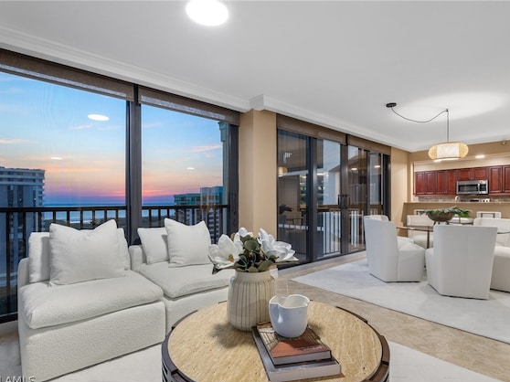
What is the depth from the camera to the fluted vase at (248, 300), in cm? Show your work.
Edge pixels: (248, 272), (248, 331)
Actual span parallel to the image plane ≈ 28.8 cm
Apparent span = 331 − 272 = 59 px
Focal length ≈ 290 px
Depth = focal length × actual span ÷ apparent span = 290 × 28.8 ÷ 59 = 141.6 cm
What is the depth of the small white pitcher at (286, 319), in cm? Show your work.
Edge pixels: (290, 294), (289, 338)
Actual span parallel to the image plane ≈ 18.7 cm
Apparent span = √((290 − 289)² + (338 − 294)²) = 44 px
Depth = focal length × actual span ÷ apparent span = 290 × 18.7 ÷ 44 = 123.2 cm
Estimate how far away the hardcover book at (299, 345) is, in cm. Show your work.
Edge pixels: (256, 327), (331, 357)
Actual span parallel to the image plane ≈ 32.5 cm
Apparent span = √((331 − 256)² + (357 − 327)²) = 81 px
Depth = focal length × actual span ÷ apparent span = 290 × 32.5 ÷ 81 = 116.4 cm
